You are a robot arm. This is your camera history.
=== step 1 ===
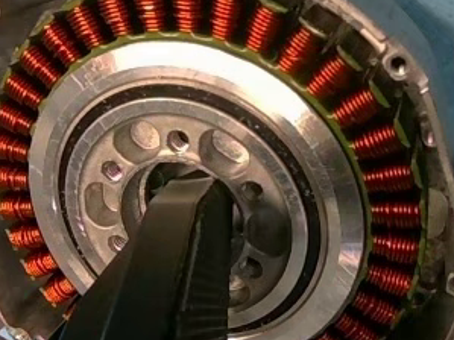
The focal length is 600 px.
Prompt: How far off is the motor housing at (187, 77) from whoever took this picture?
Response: 0.09 m

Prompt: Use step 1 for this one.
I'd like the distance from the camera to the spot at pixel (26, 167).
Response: 0.12 m

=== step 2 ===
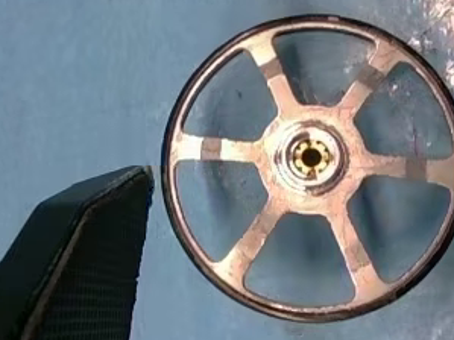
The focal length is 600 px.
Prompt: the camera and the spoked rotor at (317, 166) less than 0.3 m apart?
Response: yep

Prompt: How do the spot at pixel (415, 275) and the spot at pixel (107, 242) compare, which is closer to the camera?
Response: the spot at pixel (107, 242)

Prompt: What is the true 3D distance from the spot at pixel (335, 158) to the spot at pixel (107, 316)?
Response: 0.08 m

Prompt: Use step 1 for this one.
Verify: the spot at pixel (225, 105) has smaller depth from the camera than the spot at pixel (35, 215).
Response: yep

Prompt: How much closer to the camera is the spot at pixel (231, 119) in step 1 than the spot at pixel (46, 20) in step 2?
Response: 0.13 m

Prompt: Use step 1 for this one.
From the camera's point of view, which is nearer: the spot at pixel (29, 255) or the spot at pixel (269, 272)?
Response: the spot at pixel (269, 272)

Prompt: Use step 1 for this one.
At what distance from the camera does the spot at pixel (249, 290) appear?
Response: 0.11 m

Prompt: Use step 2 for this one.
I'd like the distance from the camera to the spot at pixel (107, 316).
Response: 0.09 m

